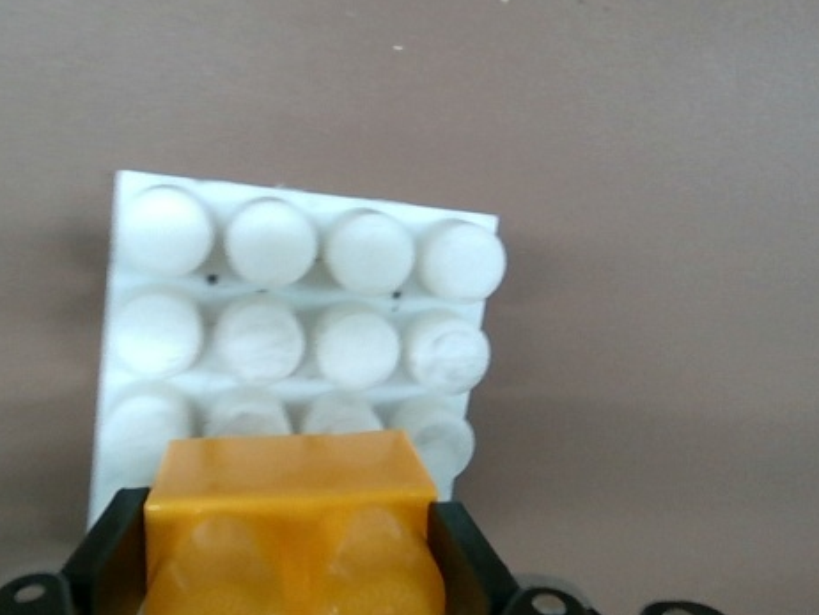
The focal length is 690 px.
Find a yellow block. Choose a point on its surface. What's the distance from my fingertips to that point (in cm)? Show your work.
Where the fingertips would meet: pixel (293, 522), depth ≈ 16.4 cm
Yellow block: pixel (279, 534), depth ≈ 14.0 cm
Ahead = object depth − fingertip depth = 14.0 − 16.4 = -2.4 cm
Right of the fingertips ≈ -0.2 cm
Down from the fingertips ≈ -0.7 cm
Total distance = √(ahead² + right² + down²) = √((-2.4)² + (-0.2)² + (-0.7)²) = 2.5 cm
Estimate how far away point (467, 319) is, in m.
0.24
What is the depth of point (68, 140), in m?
0.21
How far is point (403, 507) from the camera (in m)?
0.14
